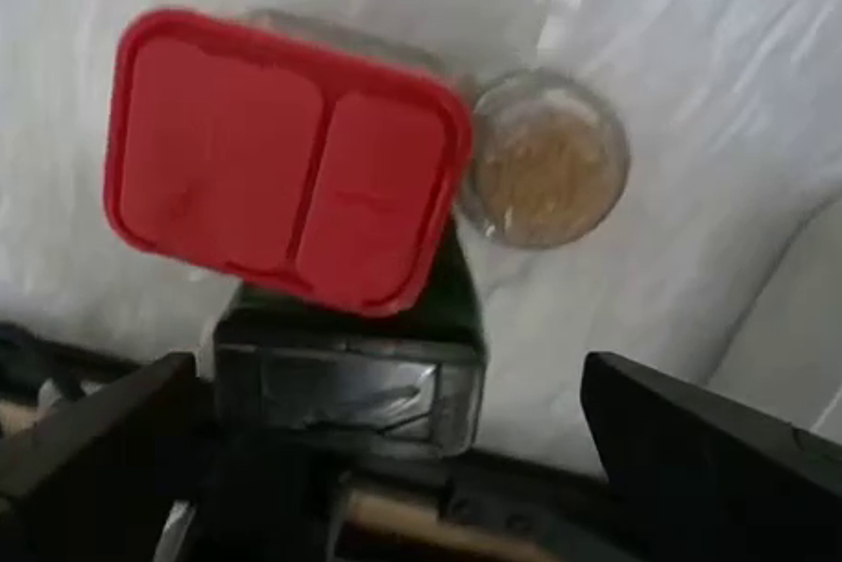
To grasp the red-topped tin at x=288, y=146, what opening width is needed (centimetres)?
roughly 4.4 cm
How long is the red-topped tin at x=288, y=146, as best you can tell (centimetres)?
roughly 6.3 cm
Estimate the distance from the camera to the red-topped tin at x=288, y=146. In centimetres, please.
roughly 10.3 cm
